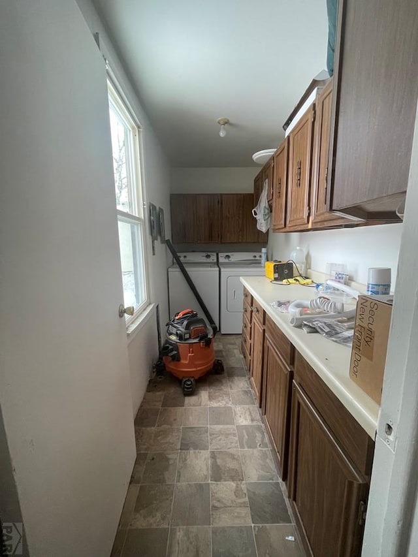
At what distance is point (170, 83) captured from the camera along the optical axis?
160 cm

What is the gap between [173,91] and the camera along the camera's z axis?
1695mm

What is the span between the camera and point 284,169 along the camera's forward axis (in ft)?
6.34

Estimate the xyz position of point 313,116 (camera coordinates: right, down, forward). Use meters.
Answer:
(0.65, -1.01, 1.38)

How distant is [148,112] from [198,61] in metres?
0.74

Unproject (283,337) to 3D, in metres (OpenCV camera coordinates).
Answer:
(0.38, 0.30, 1.14)

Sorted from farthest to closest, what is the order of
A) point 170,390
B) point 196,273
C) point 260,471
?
point 196,273 → point 170,390 → point 260,471

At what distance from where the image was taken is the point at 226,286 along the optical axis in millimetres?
3086

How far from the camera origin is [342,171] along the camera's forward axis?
0.68 meters

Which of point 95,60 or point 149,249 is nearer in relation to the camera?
point 95,60

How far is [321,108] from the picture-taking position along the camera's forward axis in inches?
50.6

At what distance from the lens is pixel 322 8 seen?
1.08 meters

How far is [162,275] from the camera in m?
2.81

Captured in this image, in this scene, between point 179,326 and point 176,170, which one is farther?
point 176,170

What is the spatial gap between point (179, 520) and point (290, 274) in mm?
1861

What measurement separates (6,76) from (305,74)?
72.0 inches

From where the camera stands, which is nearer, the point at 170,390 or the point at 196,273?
the point at 170,390

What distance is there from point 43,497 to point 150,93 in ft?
7.52

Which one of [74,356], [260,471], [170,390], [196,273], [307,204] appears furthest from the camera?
[196,273]

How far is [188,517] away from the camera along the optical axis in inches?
42.1

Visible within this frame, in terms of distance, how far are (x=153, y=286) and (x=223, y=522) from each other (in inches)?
67.3

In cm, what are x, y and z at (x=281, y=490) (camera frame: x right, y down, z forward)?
(38, 113, 118)

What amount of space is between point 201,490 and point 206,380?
3.16 feet
